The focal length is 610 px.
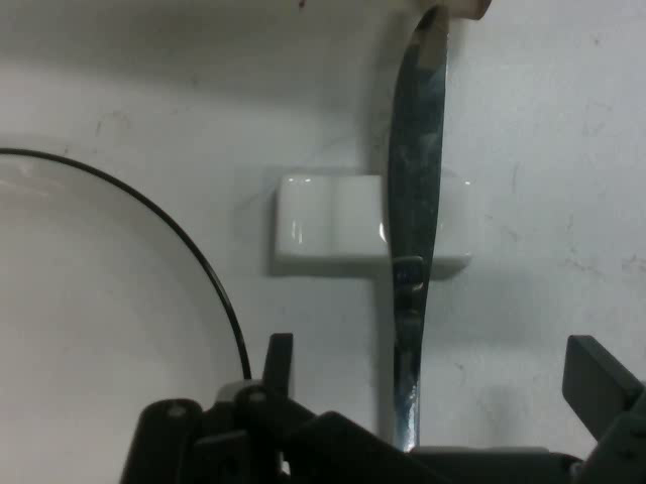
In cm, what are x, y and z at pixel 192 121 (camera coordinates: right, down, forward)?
(-5.1, -4.7, 23.9)

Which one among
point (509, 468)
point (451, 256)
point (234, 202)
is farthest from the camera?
point (234, 202)

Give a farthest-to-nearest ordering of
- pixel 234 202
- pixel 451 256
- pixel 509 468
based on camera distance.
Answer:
pixel 234 202
pixel 451 256
pixel 509 468

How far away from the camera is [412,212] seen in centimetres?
21.3

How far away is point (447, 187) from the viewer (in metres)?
0.220

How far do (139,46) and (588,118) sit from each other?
0.583ft

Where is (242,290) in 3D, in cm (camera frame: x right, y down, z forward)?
(-3.0, 1.9, 22.8)

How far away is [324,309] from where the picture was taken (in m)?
0.226

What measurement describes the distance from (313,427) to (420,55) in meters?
0.152

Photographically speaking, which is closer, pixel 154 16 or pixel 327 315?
pixel 327 315

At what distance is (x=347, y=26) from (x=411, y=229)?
0.090m

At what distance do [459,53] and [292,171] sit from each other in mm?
81

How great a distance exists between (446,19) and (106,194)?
0.457 feet

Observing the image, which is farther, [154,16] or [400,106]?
[154,16]

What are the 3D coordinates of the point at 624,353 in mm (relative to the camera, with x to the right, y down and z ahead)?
(108, 40, 221)

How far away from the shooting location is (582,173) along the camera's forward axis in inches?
9.15

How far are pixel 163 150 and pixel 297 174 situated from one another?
5.6 centimetres

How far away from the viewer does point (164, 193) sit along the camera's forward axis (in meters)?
0.235

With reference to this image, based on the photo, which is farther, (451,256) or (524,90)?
(524,90)

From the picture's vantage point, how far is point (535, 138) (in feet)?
0.772

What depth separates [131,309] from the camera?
0.225m

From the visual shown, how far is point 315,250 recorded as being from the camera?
216 millimetres

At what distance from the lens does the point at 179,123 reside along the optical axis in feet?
0.785
